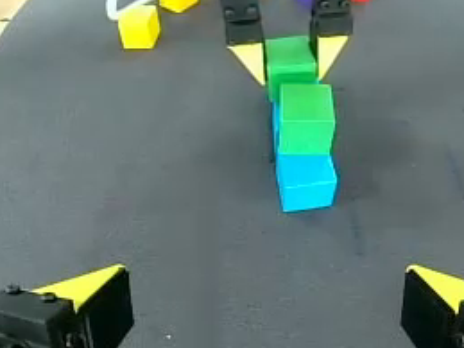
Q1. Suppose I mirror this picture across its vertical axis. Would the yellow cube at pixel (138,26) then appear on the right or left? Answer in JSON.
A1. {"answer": "right"}

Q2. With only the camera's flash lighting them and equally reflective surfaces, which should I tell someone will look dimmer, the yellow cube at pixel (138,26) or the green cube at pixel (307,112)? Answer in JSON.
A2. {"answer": "the yellow cube"}

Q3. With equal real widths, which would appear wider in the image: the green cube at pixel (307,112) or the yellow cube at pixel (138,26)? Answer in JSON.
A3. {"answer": "the green cube"}

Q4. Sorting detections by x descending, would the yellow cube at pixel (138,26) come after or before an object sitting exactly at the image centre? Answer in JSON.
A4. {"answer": "after"}

